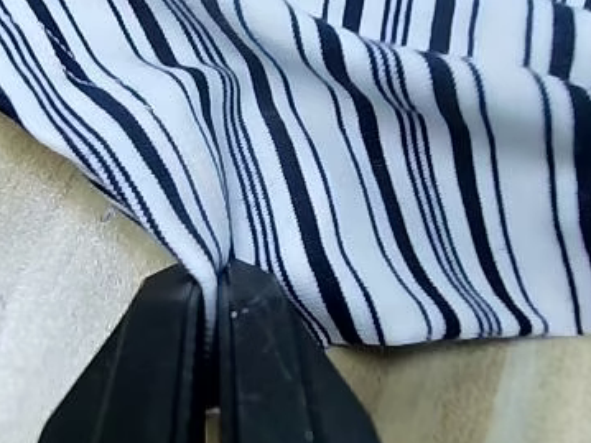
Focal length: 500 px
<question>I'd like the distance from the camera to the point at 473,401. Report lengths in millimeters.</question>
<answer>Its depth is about 105 mm.</answer>
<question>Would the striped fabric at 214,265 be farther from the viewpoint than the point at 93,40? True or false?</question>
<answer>False.</answer>
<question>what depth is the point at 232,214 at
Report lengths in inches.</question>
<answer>About 3.9 in.</answer>
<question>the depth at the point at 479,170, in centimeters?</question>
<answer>Roughly 11.3 cm from the viewpoint.</answer>
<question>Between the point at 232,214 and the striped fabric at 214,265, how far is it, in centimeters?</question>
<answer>The distance is about 1.3 cm.</answer>
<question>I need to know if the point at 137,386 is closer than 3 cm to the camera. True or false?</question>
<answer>False.</answer>
